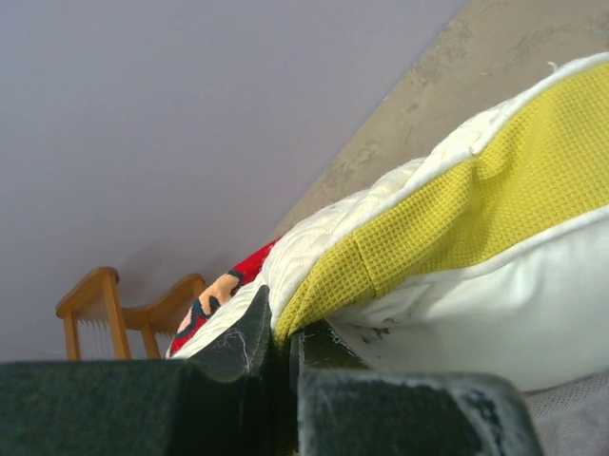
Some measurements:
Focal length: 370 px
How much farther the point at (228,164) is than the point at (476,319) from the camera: 51.1 cm.
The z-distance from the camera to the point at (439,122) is 68.2 cm.
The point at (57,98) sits 43.5 cm from the camera.
